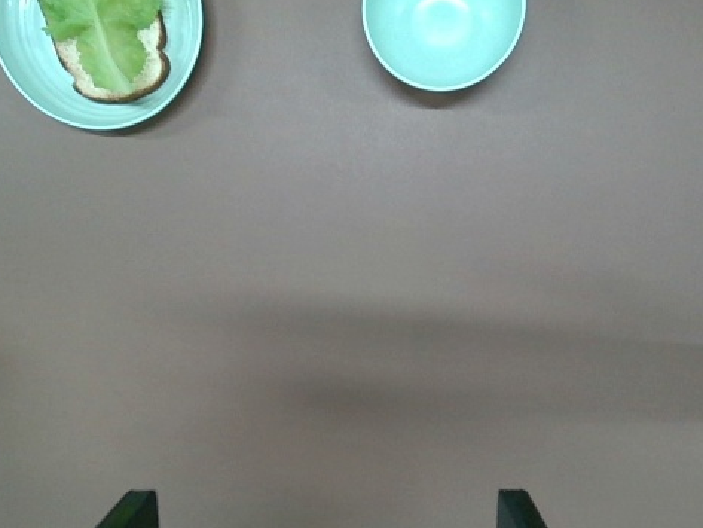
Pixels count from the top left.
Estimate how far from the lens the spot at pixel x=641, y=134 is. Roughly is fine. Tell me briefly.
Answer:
53 cm, roughly.
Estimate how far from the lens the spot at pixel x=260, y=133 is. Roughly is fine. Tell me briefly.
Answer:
56 cm, roughly.
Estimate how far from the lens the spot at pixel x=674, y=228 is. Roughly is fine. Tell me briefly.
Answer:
54 cm, roughly.
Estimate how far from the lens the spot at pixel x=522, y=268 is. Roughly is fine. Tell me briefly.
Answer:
56 cm, roughly.
